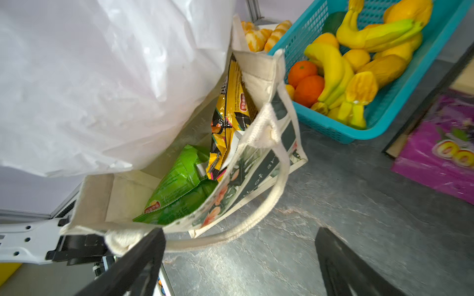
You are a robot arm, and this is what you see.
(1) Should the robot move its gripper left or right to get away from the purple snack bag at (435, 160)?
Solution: Left
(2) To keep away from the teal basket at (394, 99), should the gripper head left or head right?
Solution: Left
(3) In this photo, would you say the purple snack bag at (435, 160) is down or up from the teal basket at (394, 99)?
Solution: Down
